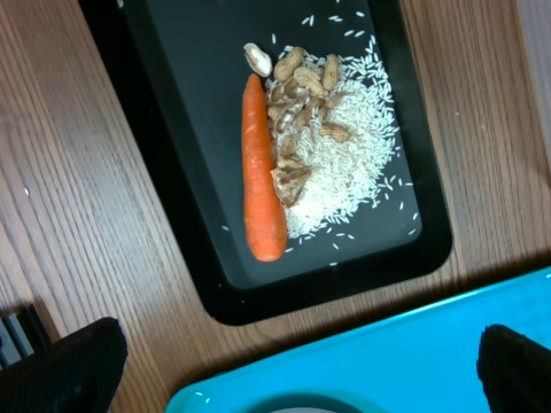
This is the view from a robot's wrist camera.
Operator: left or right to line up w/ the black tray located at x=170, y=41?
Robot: left
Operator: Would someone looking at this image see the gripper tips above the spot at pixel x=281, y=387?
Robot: yes
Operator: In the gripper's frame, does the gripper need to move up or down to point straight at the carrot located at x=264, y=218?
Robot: down
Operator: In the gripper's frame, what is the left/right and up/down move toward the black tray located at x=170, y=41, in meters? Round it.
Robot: 0.10 meters left, 0.06 meters up
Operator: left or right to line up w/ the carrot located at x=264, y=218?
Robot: left
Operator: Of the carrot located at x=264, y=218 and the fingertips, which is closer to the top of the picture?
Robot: the carrot located at x=264, y=218
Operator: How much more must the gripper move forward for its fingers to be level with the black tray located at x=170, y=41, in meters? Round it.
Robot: 0.22 meters
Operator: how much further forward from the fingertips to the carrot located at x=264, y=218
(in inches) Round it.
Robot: 7 inches
